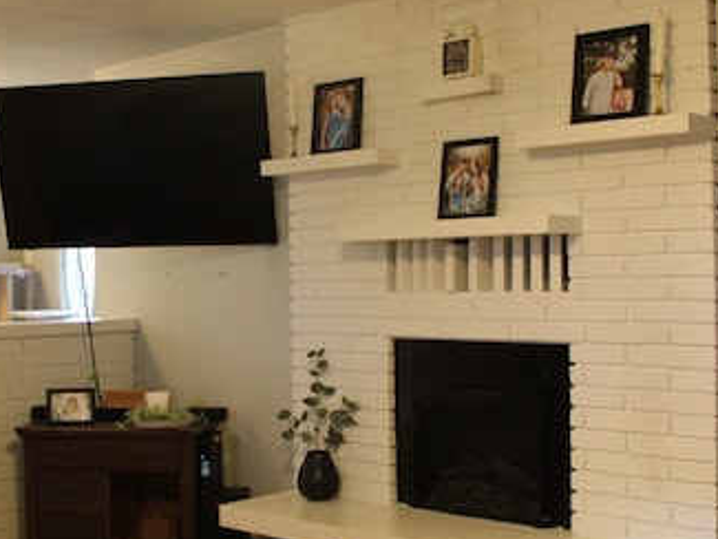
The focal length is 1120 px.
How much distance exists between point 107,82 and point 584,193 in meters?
2.14

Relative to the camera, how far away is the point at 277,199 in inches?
193

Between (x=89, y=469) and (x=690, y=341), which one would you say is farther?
(x=89, y=469)

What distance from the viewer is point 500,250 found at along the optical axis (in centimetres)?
405

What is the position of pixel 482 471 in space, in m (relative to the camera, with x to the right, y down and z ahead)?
(0.44, 0.73, 4.06)

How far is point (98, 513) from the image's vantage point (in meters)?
4.82

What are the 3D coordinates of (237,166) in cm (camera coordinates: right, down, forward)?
(-52, -44, 478)

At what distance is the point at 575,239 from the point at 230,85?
166 cm

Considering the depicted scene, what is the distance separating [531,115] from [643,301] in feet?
2.52

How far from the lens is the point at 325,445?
452 centimetres

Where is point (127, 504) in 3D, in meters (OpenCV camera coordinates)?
(-1.04, 1.06, 4.98)

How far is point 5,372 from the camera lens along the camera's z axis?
510 cm

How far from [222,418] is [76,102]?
152cm

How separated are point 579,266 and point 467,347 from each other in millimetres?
551

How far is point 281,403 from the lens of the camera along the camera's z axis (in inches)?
195

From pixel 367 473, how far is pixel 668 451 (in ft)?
4.11

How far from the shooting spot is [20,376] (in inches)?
203

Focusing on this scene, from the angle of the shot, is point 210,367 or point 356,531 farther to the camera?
point 210,367

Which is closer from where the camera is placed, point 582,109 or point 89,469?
point 582,109

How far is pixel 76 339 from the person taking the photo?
5.39 meters

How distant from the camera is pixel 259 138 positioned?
186 inches
